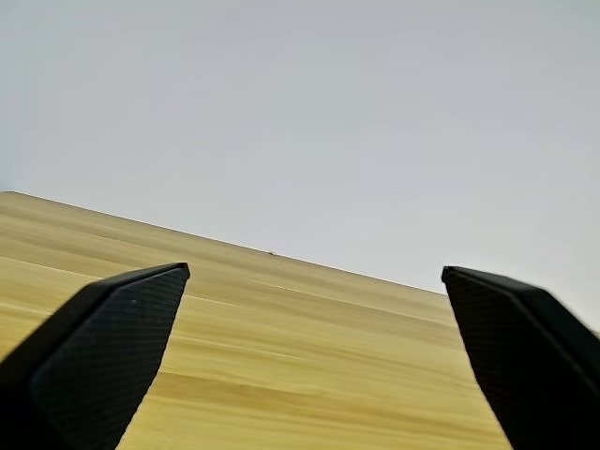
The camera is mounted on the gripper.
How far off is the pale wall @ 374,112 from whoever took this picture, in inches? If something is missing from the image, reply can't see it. 27.7 inches.
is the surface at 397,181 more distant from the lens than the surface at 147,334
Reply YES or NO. YES.
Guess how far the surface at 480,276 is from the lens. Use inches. 3.0 inches.
